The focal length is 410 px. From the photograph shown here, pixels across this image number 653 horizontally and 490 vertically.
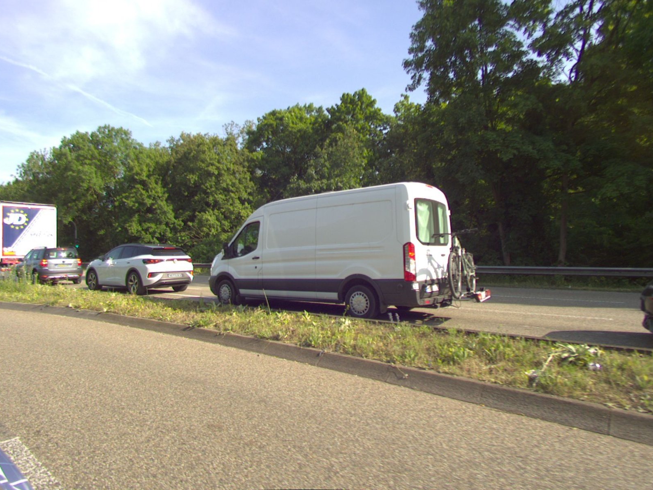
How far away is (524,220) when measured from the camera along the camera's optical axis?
18870mm

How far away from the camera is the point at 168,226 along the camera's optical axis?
39399 millimetres

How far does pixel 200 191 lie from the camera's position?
42.1 m

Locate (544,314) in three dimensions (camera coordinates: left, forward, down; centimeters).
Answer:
(-439, 843, 135)

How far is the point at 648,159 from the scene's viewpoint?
17.4m

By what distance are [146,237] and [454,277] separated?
37.2m

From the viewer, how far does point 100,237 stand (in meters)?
46.8

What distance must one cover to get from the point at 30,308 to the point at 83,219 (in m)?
42.1

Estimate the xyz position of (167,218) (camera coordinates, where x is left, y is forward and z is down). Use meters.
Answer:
(15.39, 38.74, -2.46)

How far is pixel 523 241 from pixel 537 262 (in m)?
1.97

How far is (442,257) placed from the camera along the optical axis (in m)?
7.55

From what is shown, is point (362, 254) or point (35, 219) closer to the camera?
point (362, 254)

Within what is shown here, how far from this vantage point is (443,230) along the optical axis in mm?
7731

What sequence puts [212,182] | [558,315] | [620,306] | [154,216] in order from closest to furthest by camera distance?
[558,315] → [620,306] → [212,182] → [154,216]

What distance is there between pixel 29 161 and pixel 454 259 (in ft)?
210

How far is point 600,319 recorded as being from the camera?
24.4 feet

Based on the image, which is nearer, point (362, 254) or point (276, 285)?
point (362, 254)

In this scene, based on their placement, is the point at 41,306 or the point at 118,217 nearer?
the point at 41,306

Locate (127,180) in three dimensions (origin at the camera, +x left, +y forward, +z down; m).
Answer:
(21.18, 42.41, -6.64)

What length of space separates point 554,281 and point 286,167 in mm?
37041

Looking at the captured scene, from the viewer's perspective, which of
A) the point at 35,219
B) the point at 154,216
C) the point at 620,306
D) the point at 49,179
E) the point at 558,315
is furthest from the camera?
the point at 49,179

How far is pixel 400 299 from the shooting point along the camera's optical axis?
22.4ft

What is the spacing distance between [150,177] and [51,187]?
1156cm
